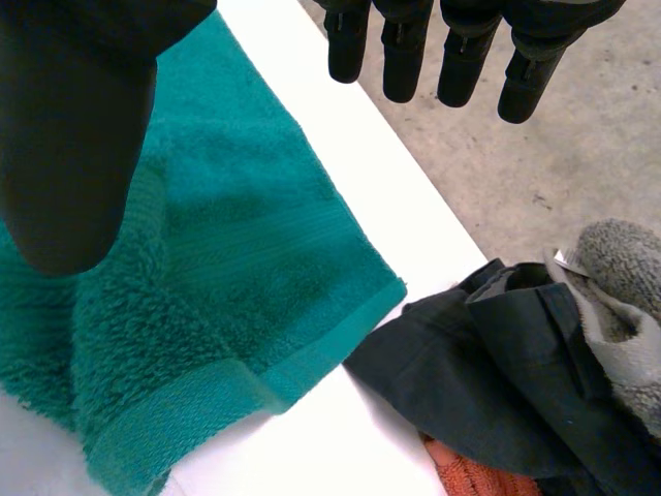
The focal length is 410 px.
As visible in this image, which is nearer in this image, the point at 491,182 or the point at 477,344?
the point at 477,344

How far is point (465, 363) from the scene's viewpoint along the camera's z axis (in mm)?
238

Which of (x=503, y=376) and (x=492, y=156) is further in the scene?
(x=492, y=156)

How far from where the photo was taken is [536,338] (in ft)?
0.687

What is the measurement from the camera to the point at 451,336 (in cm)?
25.6

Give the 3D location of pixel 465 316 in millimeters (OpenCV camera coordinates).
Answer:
(98, 51, 287)

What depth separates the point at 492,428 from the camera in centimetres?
21.6

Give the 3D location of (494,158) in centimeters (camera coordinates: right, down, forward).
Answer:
(23.9, -12.3, 58.0)

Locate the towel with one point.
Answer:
(228, 280)

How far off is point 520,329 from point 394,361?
0.233 feet

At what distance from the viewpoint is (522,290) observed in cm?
21.6

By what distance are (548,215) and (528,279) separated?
0.308m

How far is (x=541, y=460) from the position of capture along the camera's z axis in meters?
0.206

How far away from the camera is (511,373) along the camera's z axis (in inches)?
8.47

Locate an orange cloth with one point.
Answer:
(475, 476)

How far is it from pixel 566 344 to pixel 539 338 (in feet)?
0.042

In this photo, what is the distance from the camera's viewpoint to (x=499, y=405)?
0.223 m

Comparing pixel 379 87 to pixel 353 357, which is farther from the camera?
pixel 379 87
